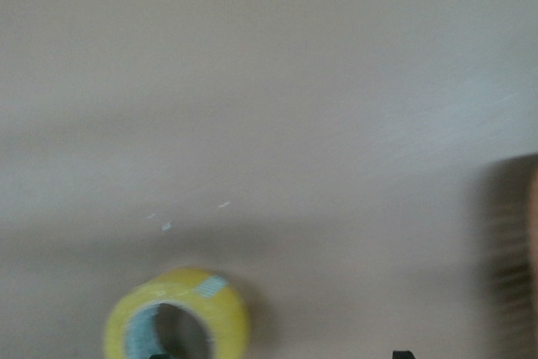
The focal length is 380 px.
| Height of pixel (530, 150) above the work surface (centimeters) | 0.0 |
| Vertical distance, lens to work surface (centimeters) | 30.2 |
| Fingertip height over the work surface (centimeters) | 14.6 |
